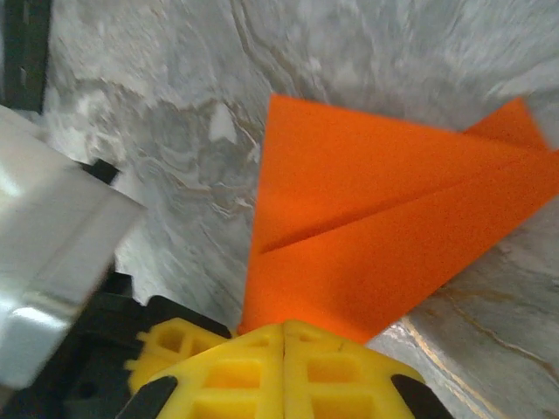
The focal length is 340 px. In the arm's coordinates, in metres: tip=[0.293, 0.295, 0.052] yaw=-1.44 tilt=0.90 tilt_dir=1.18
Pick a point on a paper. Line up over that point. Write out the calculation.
Paper: at (376, 227)
Going straight down, the gripper lands at: (342, 315)
Gap right in the picture ≈ 0.013 m
Gap up in the picture ≈ 0.030 m
Picture right, in the arm's axes = (cos(yaw), sin(yaw)) = (cos(-1.44), sin(-1.44)) = (0.130, -0.991)
Picture up, in the arm's axes = (-sin(yaw), cos(yaw)) = (0.991, 0.130)
Move = gap right × picture right + gap up × picture up = 0.013 × (0.130, -0.991) + 0.030 × (0.991, 0.130) = (0.031, -0.009) m
New position = tip + move = (0.293, 0.295) + (0.031, -0.009) = (0.324, 0.286) m
Distance to move = √(0.031² + (-0.009)²) = 0.032 m
Lined up before the move (within 0.02 m)? 0.032 ≥ 0.02, so no
